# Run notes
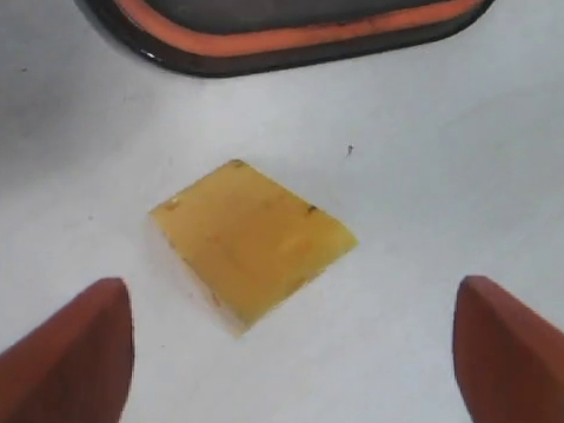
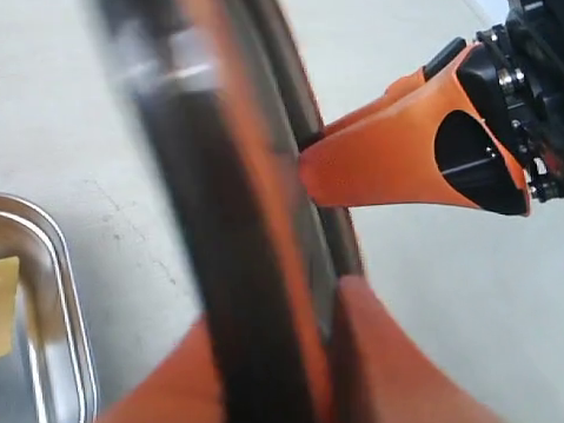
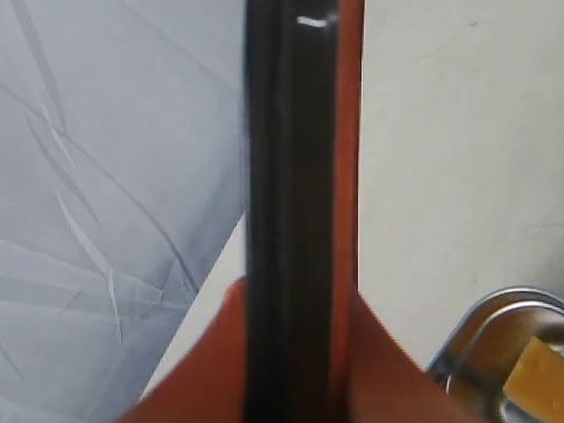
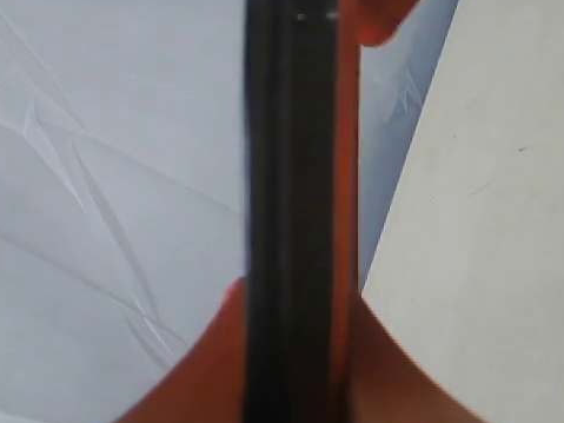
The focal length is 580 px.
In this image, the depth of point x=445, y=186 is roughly 63.4 cm.
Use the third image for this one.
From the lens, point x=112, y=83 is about 57.3 cm away.
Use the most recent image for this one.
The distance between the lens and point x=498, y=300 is 50.6 cm.
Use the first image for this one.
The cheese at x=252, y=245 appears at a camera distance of 14.2 cm.
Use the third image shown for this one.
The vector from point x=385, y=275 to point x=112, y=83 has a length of 32.6 cm.
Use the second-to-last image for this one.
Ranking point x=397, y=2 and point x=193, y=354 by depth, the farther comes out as point x=397, y=2.
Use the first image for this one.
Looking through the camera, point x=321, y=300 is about 20.2 cm away.
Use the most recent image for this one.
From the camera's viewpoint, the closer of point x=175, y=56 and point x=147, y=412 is point x=147, y=412.
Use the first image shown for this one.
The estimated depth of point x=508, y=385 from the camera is 9.7 cm.
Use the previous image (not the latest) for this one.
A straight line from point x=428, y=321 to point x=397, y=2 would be 37.8 cm long.
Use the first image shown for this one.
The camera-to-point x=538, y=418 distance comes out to 8.7 cm.
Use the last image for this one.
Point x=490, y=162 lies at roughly 59.2 cm from the camera.
